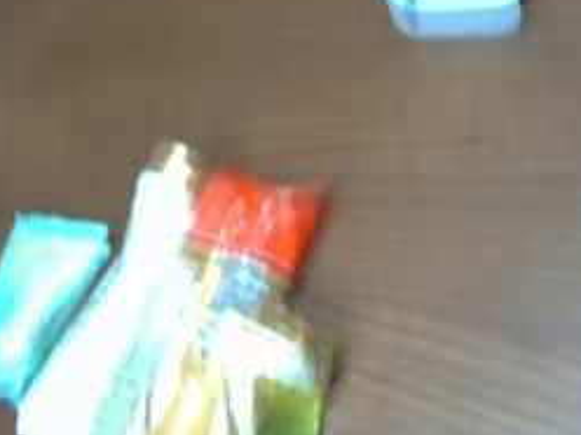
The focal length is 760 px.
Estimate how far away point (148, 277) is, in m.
0.489
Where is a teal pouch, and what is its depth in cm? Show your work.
Pixel: (55, 256)
Edges: (0, 398), (68, 221)
Apparent size = √((68 − 0)² + (398 − 221)²) = 190 px
True size ≈ 13.3 cm
Distance from the camera = focal length × true size / apparent size = 760 × 13.3 / 190 = 53.2 cm
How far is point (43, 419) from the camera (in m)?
0.494
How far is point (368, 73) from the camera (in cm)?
53.3
